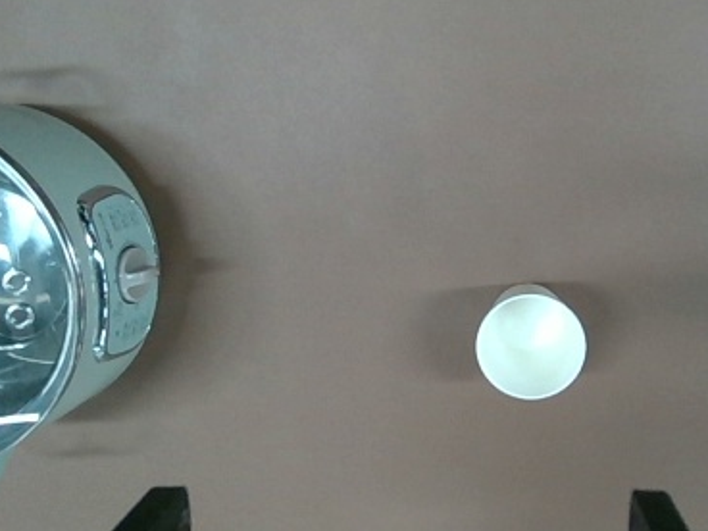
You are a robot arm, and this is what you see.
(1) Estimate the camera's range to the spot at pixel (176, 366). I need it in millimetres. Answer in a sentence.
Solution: The spot at pixel (176, 366) appears at a camera distance of 653 millimetres.
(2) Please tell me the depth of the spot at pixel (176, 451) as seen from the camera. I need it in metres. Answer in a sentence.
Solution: The estimated depth of the spot at pixel (176, 451) from the camera is 0.668 metres.
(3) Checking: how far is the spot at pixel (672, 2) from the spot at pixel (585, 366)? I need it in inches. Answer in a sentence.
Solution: The spot at pixel (672, 2) and the spot at pixel (585, 366) sit about 11.5 inches from each other.
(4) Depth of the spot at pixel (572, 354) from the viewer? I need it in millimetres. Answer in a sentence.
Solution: The spot at pixel (572, 354) appears at a camera distance of 497 millimetres.
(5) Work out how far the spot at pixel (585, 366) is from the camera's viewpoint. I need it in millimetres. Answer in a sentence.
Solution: Measured from the camera, the spot at pixel (585, 366) is 595 millimetres away.
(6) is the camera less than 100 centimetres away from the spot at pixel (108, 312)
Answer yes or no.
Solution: yes
